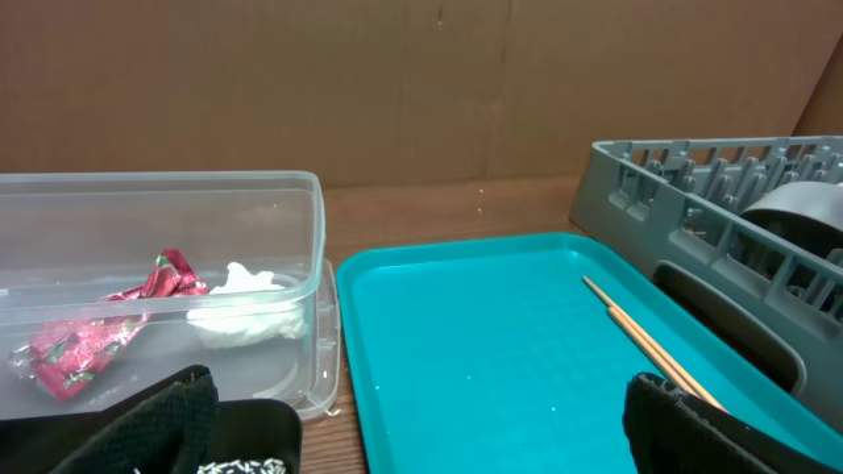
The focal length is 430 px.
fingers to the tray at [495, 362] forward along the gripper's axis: 189 mm
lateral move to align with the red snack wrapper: left by 205 mm
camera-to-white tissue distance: 239 mm
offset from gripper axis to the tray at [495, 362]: right by 58 mm / down by 164 mm
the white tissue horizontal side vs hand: left
